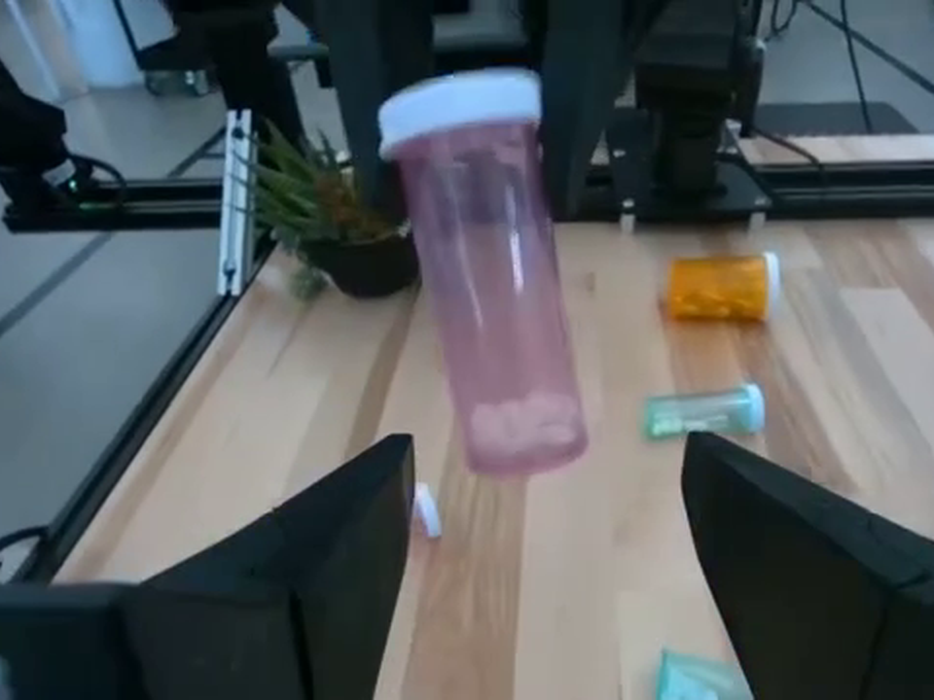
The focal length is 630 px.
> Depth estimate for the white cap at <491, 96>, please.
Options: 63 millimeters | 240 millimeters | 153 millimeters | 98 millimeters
98 millimeters
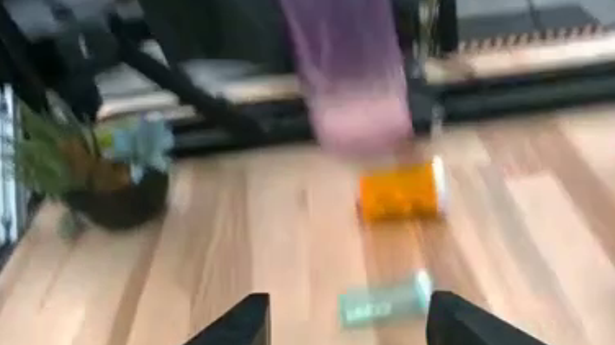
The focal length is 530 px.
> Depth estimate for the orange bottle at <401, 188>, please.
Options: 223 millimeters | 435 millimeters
435 millimeters
